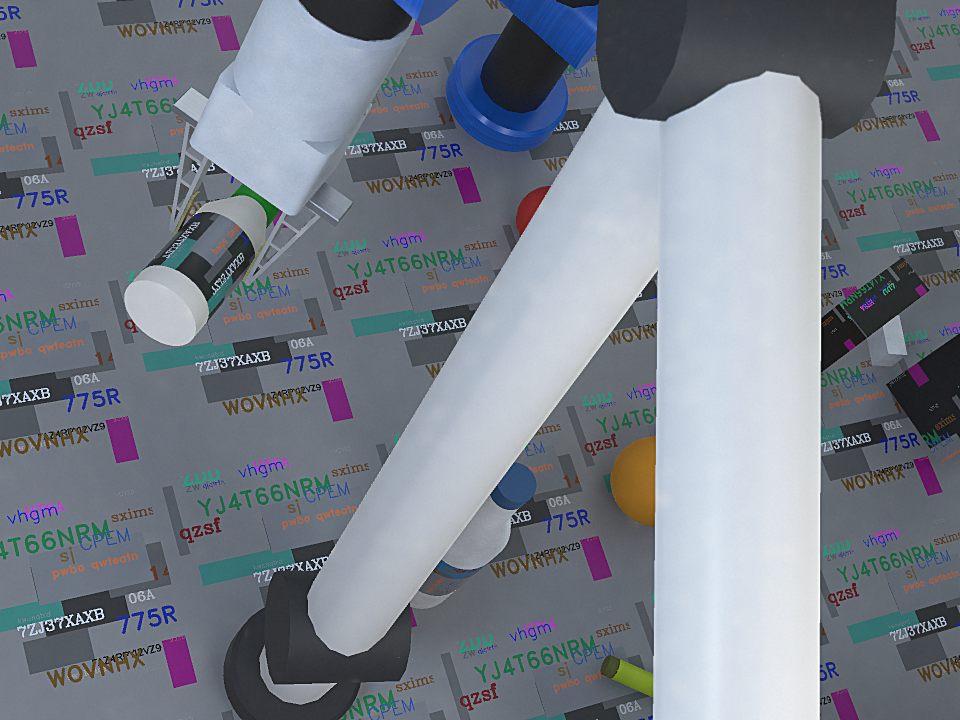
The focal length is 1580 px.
<question>Which sits closer to the camera, the bottle at pixel (199, 267) or the block at pixel (887, 344), in this frame? Format: JSON</question>
<answer>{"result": "bottle"}</answer>
<question>Which sits closer to the camera, the point at (467, 602) or the point at (370, 501), in this frame? Format: JSON</question>
<answer>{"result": "point at (370, 501)"}</answer>
<question>Which sits closer to the camera, the point at (90, 269) or the point at (349, 79), in this frame? Format: JSON</question>
<answer>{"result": "point at (349, 79)"}</answer>
<question>What distance is there between the point at (349, 79) and the bottle at pixel (199, 267), in m? Format: JSON</question>
<answer>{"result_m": 0.18}</answer>
<question>Find the distance between the point at (293, 426) and the camera. [m] Format: JSON</question>
<answer>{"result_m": 1.33}</answer>
<question>From the block at pixel (887, 344), how far is the point at (144, 209), in m? Format: JSON</question>
<answer>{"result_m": 0.72}</answer>
<question>At what distance from the camera does the point at (144, 209) appear, in m? Format: JSON</question>
<answer>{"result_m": 1.37}</answer>
<question>Say the depth of the point at (2, 200). [m] Format: JSON</question>
<answer>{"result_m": 1.33}</answer>
